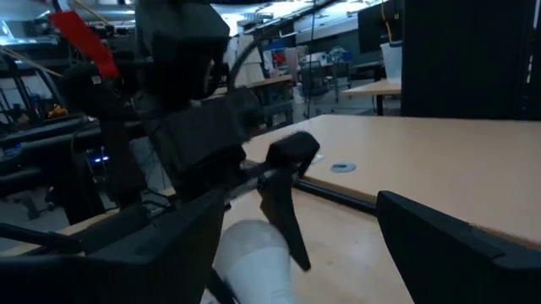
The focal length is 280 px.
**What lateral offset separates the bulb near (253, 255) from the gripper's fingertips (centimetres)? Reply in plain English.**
Relative to the jaws, the side-to-side position of the bulb near (253, 255) is 2.4 cm to the left.

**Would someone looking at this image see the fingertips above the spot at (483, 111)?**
No.

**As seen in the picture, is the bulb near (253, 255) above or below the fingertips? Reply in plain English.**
In the picture, the bulb near (253, 255) is below the fingertips.

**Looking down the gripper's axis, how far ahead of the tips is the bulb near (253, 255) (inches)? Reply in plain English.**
Only counting the approach direction, the bulb near (253, 255) is forward of the fingertip plane by 2.2 in.

